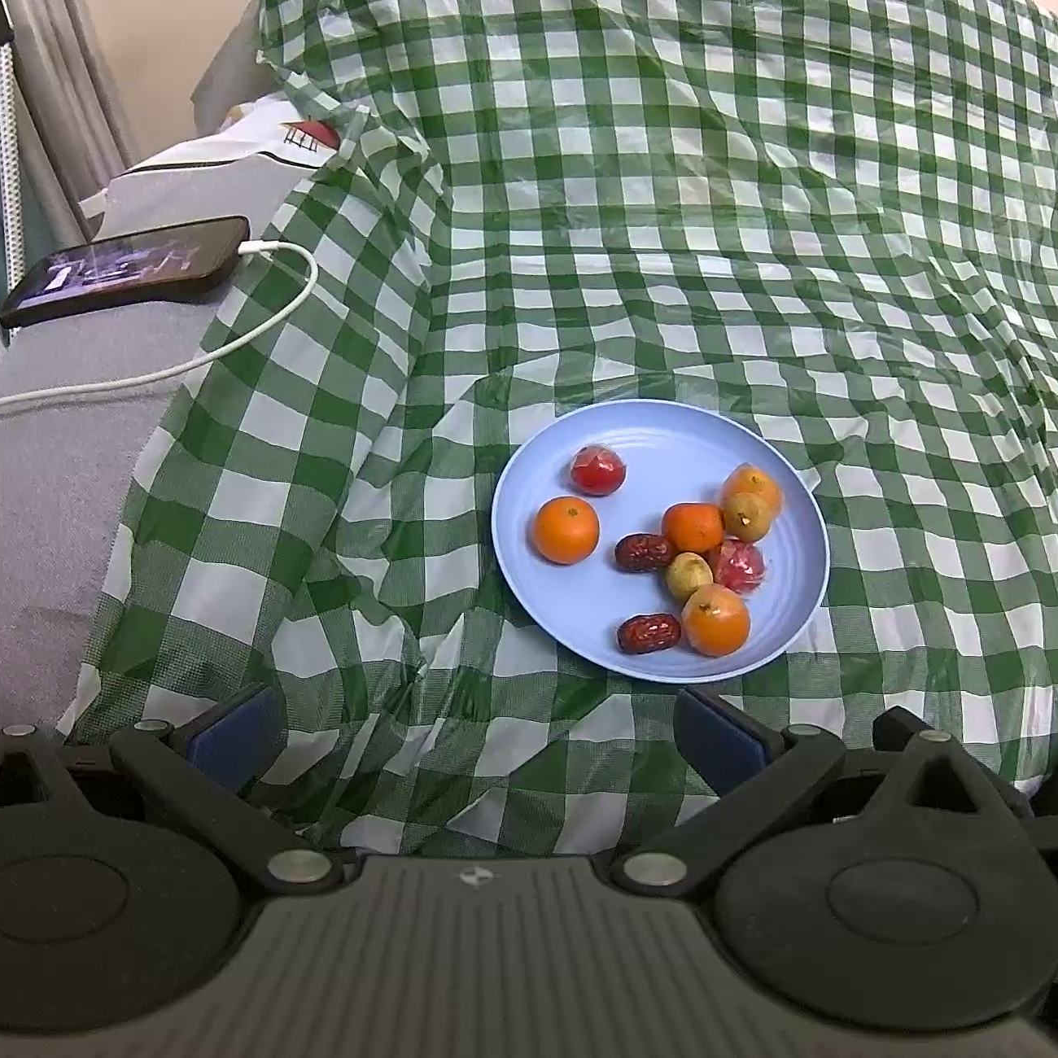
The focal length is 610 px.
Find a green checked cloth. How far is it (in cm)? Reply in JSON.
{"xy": [863, 229], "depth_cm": 51.4}
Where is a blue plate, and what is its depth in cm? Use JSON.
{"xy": [677, 449], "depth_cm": 38.2}
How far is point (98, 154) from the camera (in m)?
0.636
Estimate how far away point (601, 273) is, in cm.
52.7
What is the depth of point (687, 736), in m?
0.131
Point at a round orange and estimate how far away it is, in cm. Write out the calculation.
Position in the image: (564, 531)
Opposite edges: (531, 530), (599, 530)
Size in pixels = 599 - 531 = 68 px
Actual size ≈ 3.8 cm
Distance from the camera = focal length * actual size / size in pixels = 610 * 3.8 / 68 = 34.1 cm
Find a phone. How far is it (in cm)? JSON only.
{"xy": [180, 262], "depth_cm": 28.3}
